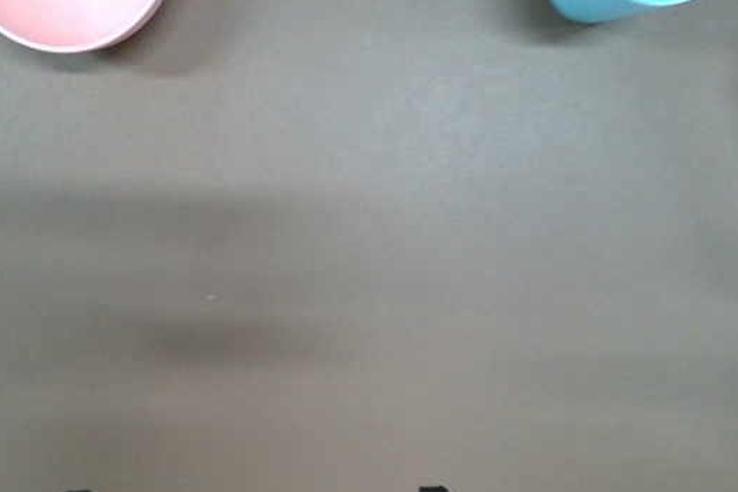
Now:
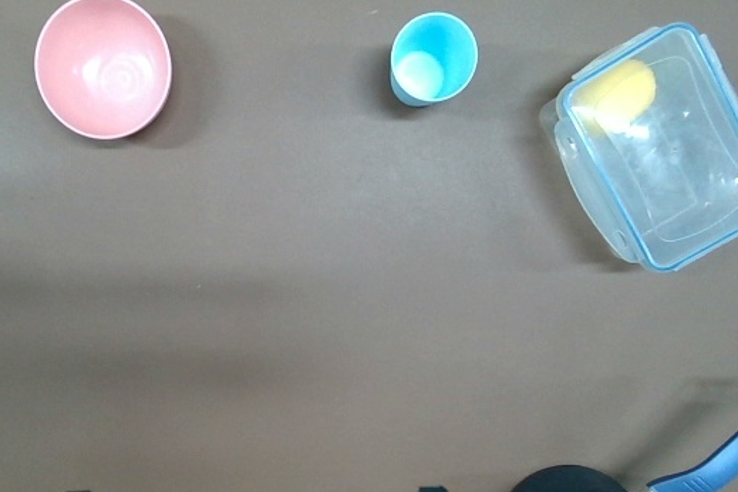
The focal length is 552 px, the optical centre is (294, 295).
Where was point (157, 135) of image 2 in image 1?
[151, 54]
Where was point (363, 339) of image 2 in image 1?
[456, 386]
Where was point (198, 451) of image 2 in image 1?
out of view
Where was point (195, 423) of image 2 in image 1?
[199, 490]
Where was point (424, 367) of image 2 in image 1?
[544, 431]
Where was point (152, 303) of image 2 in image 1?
[139, 318]
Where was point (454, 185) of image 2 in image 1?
[627, 158]
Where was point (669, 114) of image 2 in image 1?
out of view
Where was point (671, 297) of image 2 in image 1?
out of view
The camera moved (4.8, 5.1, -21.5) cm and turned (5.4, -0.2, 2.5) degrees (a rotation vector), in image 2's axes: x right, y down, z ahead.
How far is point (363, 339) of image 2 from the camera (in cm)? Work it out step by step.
In image 1: (456, 386)
Lens distortion: small
Without the rotation = (456, 386) rotated by (-5.4, 0.2, -2.5) degrees = (466, 433)
Shift in x = 466 - 363 = 103 px
Pixels from centre = 466 - 294 = 172 px
Depth = (focal length * move right - pixels from centre * move ahead) / shift = (552 * 4.8 - 172 * (-21.5)) / 103 = (2649.6 - (-3698)) / 103 = 6347.6 / 103 = 61.6 cm
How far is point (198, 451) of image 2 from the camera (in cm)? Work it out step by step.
In image 1: out of view, so can't triangulate
Depth by eye: about 63.8 cm
